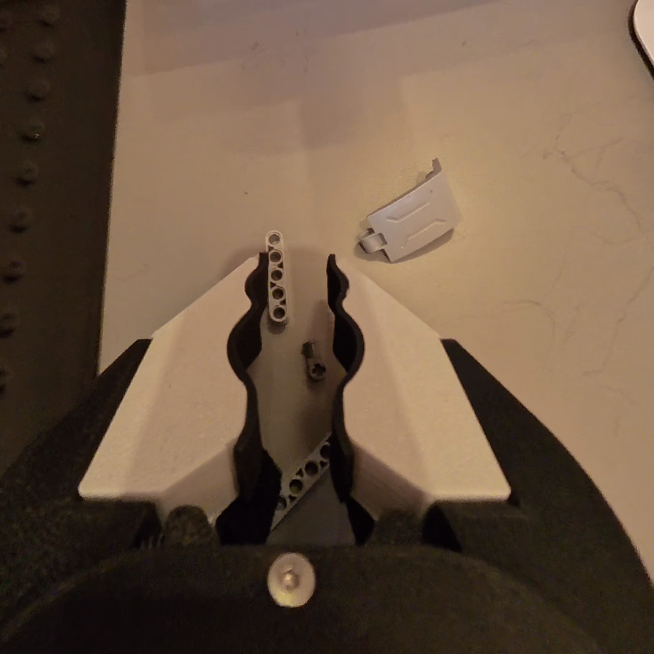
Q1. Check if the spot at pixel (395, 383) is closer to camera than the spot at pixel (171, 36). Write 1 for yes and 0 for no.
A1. 1

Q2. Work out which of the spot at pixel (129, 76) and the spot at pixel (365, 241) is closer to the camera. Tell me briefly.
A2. Going with the spot at pixel (365, 241).

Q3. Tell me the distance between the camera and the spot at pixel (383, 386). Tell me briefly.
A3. 0.084 m from the camera.

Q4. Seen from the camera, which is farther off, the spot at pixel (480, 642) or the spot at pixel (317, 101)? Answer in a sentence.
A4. The spot at pixel (317, 101) lies farther out.

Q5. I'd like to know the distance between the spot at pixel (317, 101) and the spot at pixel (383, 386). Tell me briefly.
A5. roughly 0.162 m

